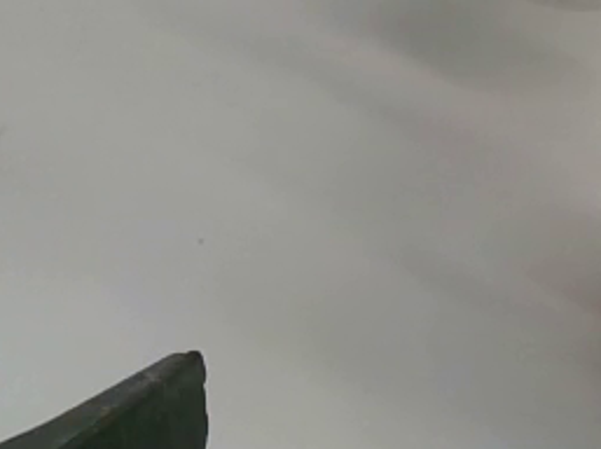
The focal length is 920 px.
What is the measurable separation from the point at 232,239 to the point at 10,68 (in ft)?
0.466

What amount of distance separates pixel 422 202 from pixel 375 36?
0.280ft

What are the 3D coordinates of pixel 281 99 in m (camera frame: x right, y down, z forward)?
(-0.007, -0.058, 0.442)

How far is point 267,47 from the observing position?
0.450 meters

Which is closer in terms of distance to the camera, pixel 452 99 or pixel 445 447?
pixel 445 447

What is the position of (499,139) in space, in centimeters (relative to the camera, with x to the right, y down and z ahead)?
(9.1, -3.9, 41.3)

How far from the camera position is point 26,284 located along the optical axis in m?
0.447

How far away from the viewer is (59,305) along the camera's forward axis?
440 mm

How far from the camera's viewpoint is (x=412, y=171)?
41.9cm

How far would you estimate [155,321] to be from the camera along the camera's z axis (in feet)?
1.405

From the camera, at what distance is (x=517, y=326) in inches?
15.39

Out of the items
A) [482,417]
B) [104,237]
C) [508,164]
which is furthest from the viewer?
[104,237]

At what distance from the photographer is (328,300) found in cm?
41.3

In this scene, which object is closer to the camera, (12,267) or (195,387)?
(195,387)

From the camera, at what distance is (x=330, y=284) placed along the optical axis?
41.4 cm

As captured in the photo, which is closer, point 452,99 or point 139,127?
point 452,99

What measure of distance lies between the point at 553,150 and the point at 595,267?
0.058m

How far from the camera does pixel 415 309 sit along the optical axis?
40.3 centimetres

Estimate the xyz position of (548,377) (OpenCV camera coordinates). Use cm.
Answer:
(10.7, 6.6, 38.2)

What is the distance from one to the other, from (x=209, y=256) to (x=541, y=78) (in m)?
0.173

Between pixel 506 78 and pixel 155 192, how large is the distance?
6.73 inches

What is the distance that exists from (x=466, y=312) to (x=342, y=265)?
0.060 m

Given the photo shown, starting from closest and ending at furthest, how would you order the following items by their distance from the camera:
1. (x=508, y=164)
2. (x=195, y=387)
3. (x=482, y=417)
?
(x=195, y=387), (x=482, y=417), (x=508, y=164)
